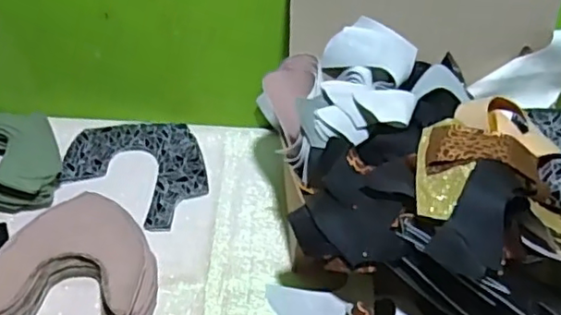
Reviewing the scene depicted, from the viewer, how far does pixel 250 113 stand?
846mm

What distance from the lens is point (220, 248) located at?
71.4cm

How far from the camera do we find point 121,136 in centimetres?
82.9

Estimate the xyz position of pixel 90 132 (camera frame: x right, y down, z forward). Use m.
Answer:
(-0.260, -0.034, 0.828)

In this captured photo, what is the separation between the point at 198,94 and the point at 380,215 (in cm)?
35.3

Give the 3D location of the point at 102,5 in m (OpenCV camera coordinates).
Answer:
(-0.220, -0.188, 0.744)

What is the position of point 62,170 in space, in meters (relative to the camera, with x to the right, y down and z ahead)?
(-0.277, 0.016, 0.769)

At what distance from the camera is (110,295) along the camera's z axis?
62.3 centimetres

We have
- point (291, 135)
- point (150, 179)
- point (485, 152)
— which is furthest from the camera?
point (150, 179)

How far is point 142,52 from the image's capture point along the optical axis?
79.2cm

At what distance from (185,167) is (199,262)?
0.496 feet

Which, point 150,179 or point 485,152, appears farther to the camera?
point 150,179

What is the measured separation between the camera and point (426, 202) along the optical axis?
0.58 m

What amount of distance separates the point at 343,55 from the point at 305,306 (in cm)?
29.3

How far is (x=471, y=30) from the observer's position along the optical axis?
72.8 cm

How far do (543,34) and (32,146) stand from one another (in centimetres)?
63.4

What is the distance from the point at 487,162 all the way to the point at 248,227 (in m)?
0.29

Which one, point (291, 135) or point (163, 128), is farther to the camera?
point (163, 128)

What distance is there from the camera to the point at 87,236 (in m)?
0.67

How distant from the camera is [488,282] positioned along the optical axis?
54.1 cm

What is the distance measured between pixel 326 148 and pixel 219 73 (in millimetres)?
224

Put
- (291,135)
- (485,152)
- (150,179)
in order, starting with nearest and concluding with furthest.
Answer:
(485,152)
(291,135)
(150,179)

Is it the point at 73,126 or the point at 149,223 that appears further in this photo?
the point at 73,126
